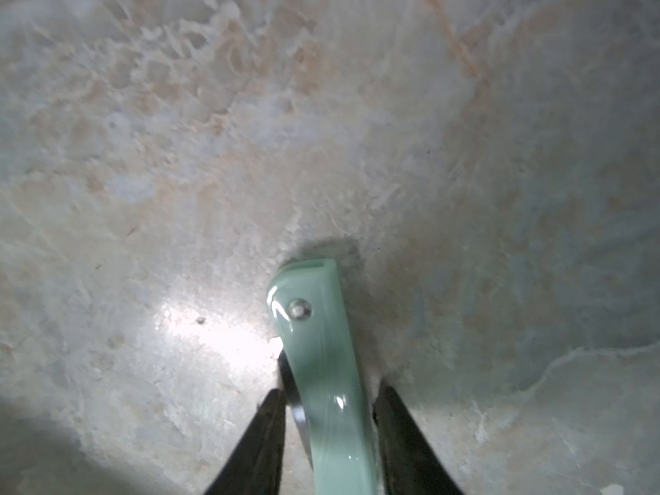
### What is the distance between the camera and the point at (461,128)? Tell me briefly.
The point at (461,128) has a depth from the camera of 3.0 in.

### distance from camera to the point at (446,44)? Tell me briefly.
The distance from the camera to the point at (446,44) is 2.8 in.

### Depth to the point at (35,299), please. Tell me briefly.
Seen from the camera, the point at (35,299) lies at a depth of 3.7 in.

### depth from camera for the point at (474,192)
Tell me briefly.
The z-distance from the camera to the point at (474,192) is 3.2 in.

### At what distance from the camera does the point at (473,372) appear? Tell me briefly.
The range from the camera to the point at (473,372) is 3.9 in.

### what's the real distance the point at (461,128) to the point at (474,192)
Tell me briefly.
Measured in 3D, the distance from the point at (461,128) to the point at (474,192) is 0.7 in.

